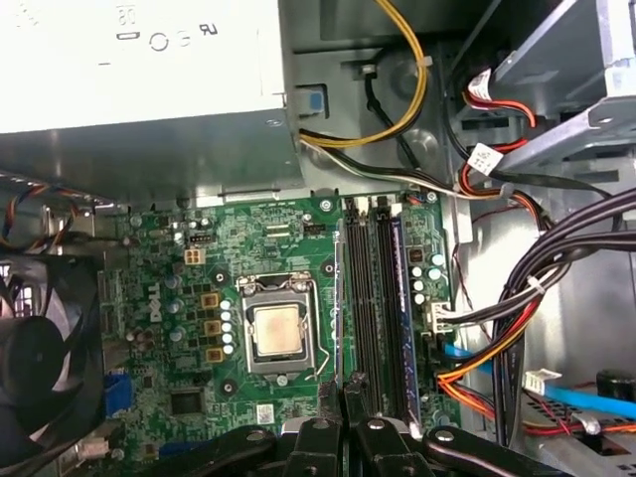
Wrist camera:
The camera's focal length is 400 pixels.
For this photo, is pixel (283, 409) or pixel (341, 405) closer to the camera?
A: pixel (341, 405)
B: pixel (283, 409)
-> A
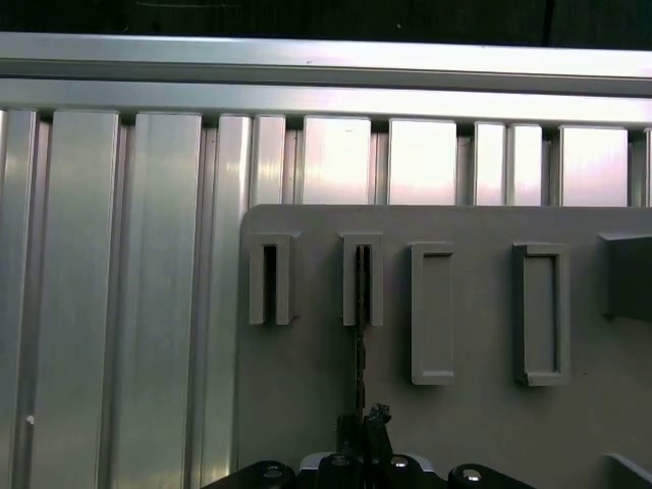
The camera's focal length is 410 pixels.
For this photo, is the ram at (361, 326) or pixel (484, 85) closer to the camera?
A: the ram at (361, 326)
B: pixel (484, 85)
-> A
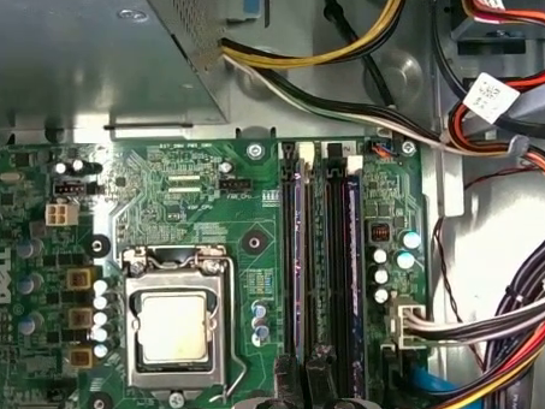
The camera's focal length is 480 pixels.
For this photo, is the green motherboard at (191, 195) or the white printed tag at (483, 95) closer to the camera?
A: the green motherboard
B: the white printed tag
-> B
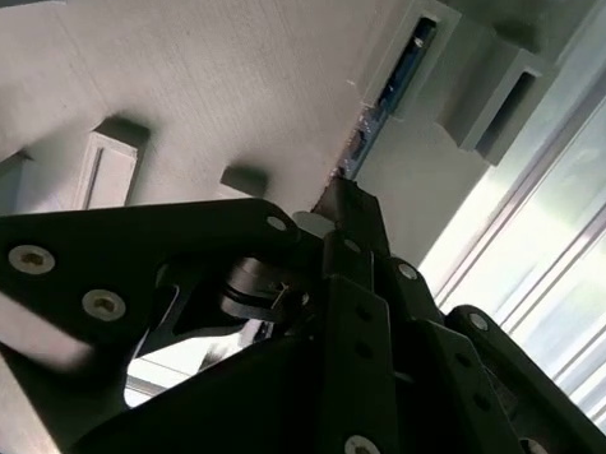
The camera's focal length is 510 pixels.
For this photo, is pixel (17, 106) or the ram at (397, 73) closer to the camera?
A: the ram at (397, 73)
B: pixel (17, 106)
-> A
